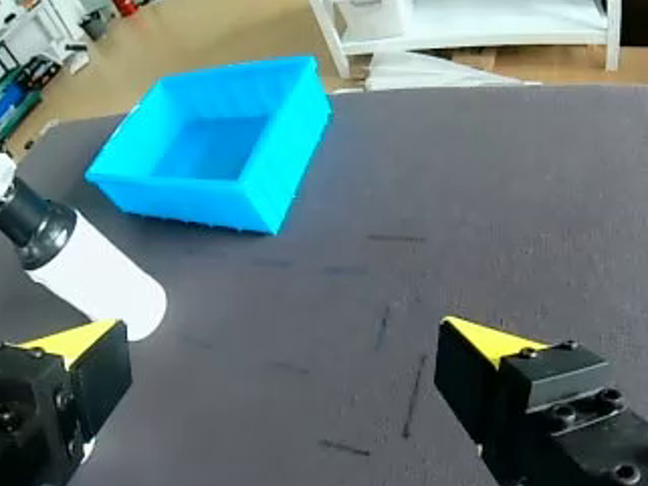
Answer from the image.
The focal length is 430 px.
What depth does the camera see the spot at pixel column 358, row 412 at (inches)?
10.4 in, roughly.
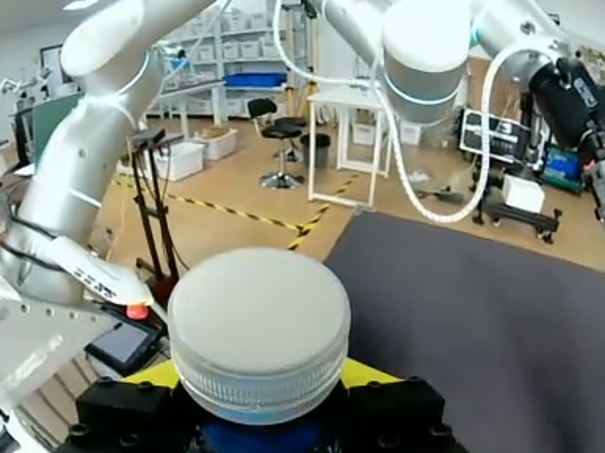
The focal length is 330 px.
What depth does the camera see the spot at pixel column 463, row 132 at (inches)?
128.7 in, roughly.
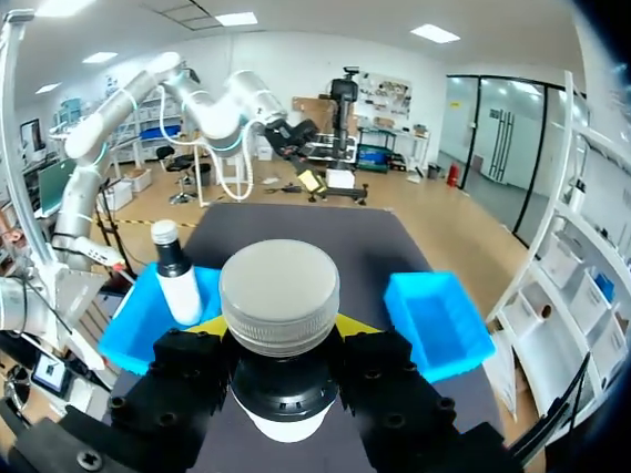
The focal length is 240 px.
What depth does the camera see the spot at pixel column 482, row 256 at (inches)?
81.0 in, roughly.
